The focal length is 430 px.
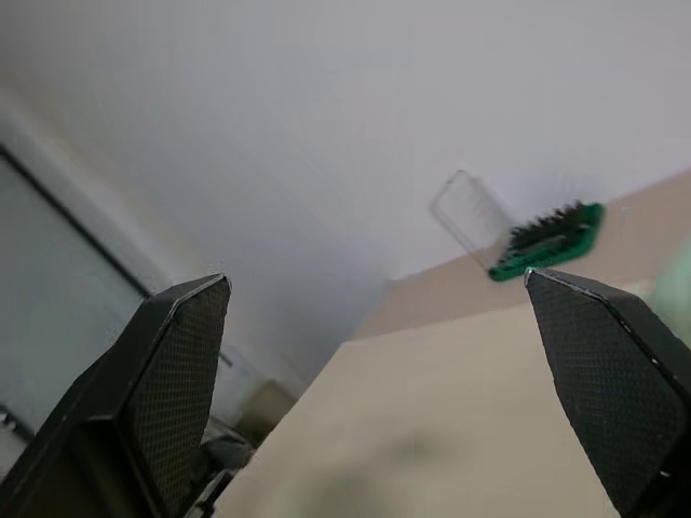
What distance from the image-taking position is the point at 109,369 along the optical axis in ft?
0.199

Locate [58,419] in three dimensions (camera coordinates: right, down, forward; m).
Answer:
(-0.037, 0.021, 0.055)

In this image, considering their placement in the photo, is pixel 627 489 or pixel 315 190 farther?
pixel 315 190

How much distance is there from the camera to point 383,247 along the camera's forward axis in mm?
936

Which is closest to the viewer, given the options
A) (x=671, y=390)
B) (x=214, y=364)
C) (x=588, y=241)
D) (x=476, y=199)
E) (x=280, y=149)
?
(x=671, y=390)

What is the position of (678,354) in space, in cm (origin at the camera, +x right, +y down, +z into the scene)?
(5.0, 1.4, 6.2)

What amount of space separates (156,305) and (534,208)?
2.307ft

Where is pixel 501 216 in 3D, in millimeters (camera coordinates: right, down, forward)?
(272, -71, 714)

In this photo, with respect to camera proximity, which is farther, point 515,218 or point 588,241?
point 515,218

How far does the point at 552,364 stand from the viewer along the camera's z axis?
0.095m

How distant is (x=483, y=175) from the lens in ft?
2.296

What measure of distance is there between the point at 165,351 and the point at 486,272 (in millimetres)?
687

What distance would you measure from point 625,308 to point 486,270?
0.660 metres

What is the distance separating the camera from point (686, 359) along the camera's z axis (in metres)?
0.062

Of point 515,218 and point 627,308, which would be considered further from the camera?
point 515,218

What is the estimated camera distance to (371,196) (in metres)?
0.864

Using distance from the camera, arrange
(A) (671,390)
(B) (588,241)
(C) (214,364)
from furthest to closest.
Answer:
(B) (588,241) > (C) (214,364) > (A) (671,390)

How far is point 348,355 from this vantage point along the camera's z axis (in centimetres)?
84.0

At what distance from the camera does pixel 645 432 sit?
6.4cm

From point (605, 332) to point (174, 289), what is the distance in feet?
0.260

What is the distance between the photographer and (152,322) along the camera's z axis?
0.070m

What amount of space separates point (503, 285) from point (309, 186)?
0.492 meters

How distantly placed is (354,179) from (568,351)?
31.35 inches
